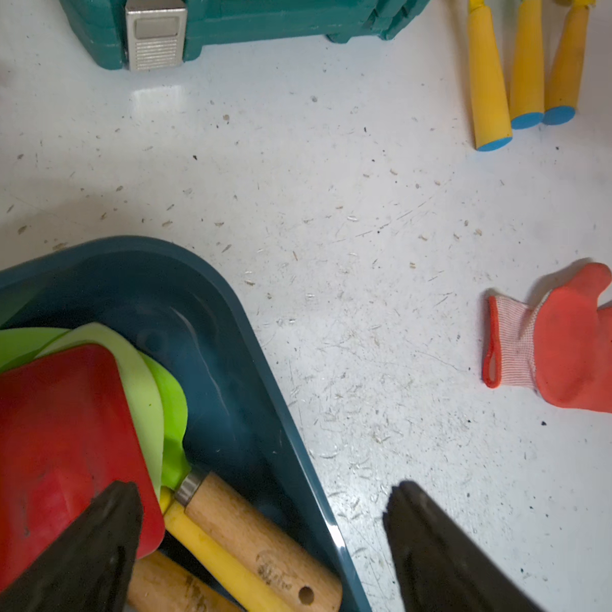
Along the approach direction, how far must the gripper still advance to reach the red shovel? (in inches) Number only.
Answer: 1.6
fingertips to the box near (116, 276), forward component along the tool axis only? (in inches) Number only.
Answer: 3.9
the move, not forward, that aims the claw at the box? (in inches)
Answer: left 3.0; up 0.8
In the left-right direction, how far is the red shovel from the fingers? (in inches)
Answer: left 3.3
